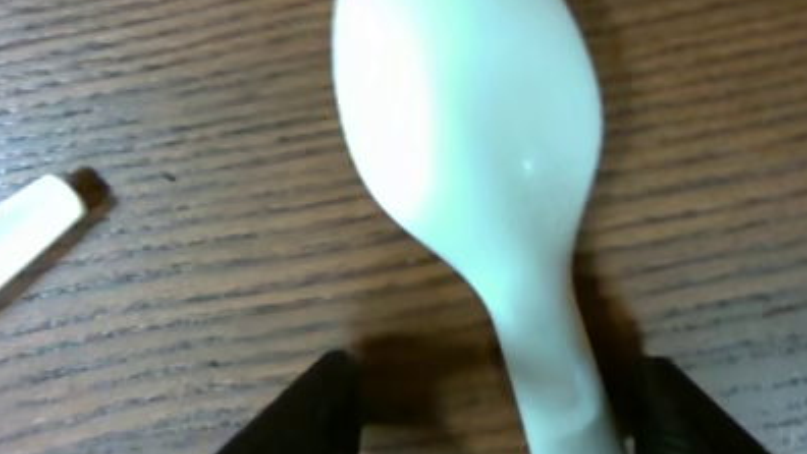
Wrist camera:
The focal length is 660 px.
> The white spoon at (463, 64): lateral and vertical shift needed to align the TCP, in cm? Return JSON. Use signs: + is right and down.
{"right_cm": -0.4, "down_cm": -4.6}
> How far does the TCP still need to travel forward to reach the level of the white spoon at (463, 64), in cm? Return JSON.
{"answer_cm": 0.7}
